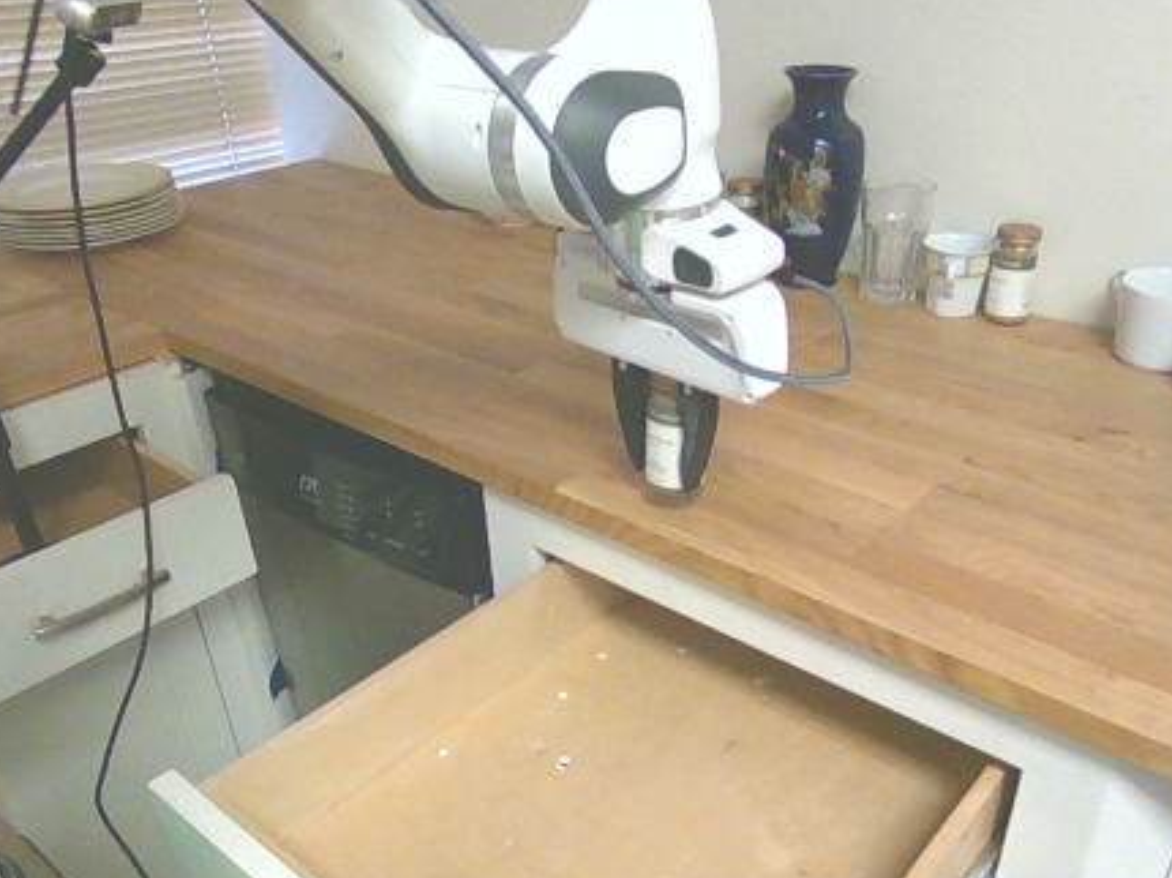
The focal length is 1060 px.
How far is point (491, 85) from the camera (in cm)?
60.6
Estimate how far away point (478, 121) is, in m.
0.608
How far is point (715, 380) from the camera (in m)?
0.733
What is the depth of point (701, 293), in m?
0.693
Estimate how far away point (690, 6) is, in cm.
63.1
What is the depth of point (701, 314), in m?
0.718
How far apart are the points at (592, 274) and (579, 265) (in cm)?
1.4
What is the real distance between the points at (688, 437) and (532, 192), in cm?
24.0
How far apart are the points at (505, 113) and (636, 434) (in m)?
0.292
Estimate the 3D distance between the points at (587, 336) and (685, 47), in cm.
23.2
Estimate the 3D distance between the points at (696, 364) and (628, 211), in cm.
14.2
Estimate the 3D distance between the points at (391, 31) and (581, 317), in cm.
25.8
